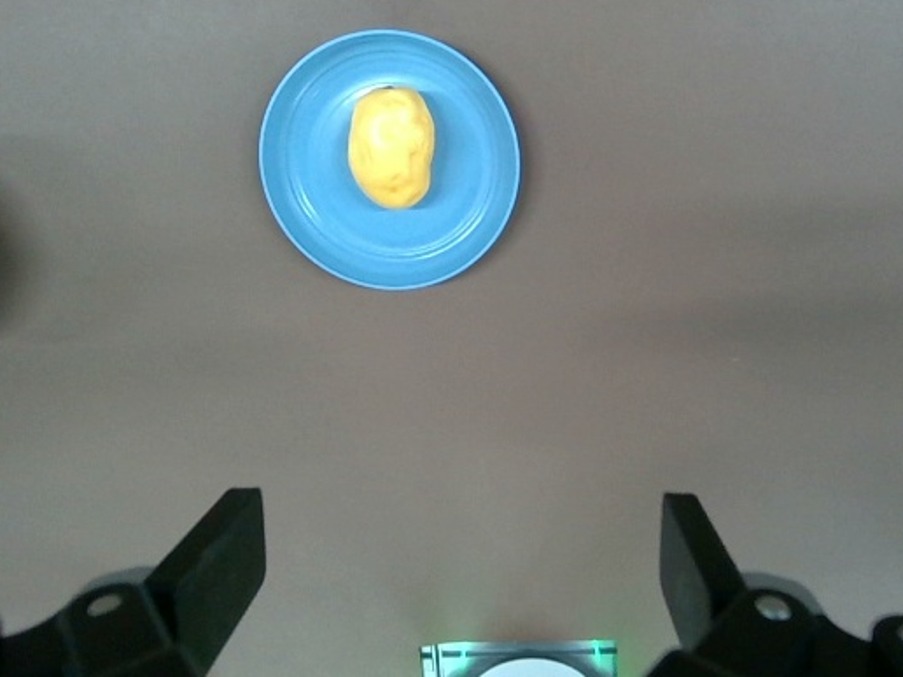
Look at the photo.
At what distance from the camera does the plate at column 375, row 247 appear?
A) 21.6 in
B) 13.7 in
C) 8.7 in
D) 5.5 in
A

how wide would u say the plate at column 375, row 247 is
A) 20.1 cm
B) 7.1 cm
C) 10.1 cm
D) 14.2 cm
A

